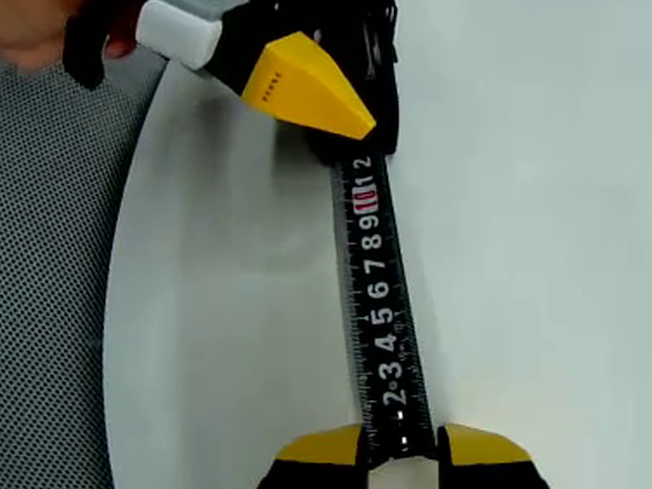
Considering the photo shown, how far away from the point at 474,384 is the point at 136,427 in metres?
0.170

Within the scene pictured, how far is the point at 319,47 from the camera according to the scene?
4.81 inches

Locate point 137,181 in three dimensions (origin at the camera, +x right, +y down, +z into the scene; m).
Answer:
(-0.130, -0.042, 0.224)

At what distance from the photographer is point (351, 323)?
14.8cm

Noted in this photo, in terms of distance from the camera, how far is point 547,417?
11.2 centimetres

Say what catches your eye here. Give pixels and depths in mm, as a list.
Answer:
- numbered blade (377,295): 134 mm
- case (361,19): 124 mm

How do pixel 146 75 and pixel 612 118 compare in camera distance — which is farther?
pixel 146 75

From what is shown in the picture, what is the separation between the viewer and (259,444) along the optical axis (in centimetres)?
14.0

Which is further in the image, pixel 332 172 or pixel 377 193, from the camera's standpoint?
pixel 332 172

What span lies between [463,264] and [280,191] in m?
0.097

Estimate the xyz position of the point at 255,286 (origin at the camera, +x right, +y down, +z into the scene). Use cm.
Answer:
(-3.3, 1.9, 16.8)

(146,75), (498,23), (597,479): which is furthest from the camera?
(146,75)

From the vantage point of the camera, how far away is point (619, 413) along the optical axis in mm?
101

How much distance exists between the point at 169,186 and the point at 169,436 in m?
0.141

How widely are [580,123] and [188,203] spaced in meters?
0.223

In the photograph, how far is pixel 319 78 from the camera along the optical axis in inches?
4.59

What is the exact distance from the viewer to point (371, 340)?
12.7 centimetres

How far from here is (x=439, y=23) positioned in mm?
211
